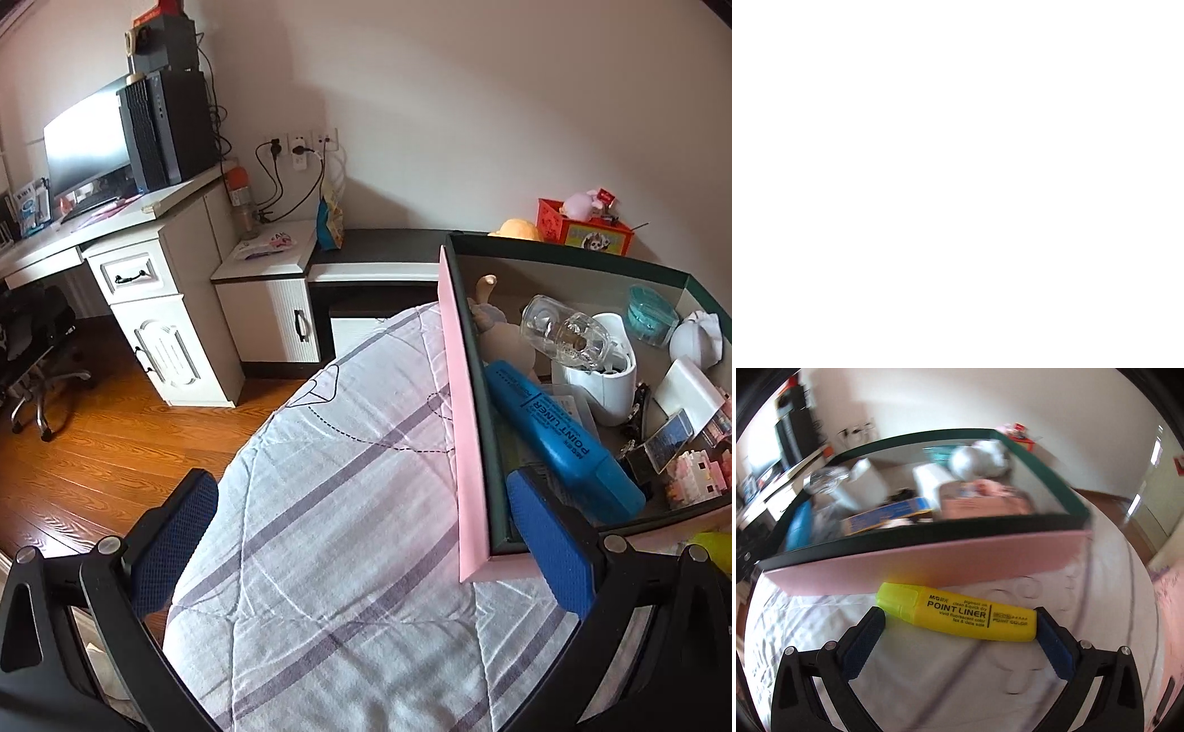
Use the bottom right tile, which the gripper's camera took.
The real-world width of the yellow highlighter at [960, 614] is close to 2.4 centimetres.
